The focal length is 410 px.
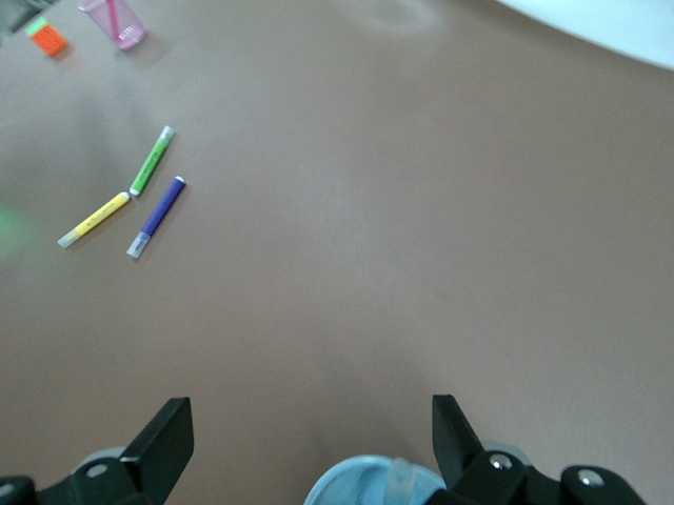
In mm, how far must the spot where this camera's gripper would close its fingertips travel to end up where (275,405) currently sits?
240

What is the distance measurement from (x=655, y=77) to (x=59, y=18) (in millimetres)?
1548

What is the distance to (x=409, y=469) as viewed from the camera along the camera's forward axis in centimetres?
23.5

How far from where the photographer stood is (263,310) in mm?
440

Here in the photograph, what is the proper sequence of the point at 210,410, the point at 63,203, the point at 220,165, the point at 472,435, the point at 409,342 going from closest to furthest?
the point at 472,435 < the point at 409,342 < the point at 210,410 < the point at 220,165 < the point at 63,203

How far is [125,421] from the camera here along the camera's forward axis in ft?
1.44

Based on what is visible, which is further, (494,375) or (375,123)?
(375,123)

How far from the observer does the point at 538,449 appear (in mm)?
292

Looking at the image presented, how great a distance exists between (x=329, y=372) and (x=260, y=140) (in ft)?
1.17

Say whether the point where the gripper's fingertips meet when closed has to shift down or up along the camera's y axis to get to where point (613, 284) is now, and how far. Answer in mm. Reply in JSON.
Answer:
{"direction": "up", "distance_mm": 35}

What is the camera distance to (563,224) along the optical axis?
36.4 cm

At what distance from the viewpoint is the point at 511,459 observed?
4.05 inches

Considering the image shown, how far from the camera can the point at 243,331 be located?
437 mm

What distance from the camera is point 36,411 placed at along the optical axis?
0.49 meters

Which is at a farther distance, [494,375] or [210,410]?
[210,410]

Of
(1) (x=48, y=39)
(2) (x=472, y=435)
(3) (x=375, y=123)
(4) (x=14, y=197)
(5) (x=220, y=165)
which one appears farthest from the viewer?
(1) (x=48, y=39)

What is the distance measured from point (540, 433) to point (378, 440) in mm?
124

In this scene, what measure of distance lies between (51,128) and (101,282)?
53.3cm

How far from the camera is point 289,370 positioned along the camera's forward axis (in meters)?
0.40

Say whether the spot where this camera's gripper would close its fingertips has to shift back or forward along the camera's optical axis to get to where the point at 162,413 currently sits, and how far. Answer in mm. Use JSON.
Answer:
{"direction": "back", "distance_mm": 30}

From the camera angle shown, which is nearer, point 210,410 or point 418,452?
point 418,452

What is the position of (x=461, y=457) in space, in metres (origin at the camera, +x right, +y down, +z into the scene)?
(0.034, 0.057, 0.113)

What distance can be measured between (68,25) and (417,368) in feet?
4.64

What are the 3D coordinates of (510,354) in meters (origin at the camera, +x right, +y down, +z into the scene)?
(0.139, 0.081, 0.330)

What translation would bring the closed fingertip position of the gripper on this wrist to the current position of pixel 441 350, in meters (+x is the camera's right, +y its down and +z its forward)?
(0.099, 0.024, 0.187)

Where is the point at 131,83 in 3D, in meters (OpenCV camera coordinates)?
(-0.431, -0.353, 0.835)

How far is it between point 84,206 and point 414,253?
57.4 centimetres
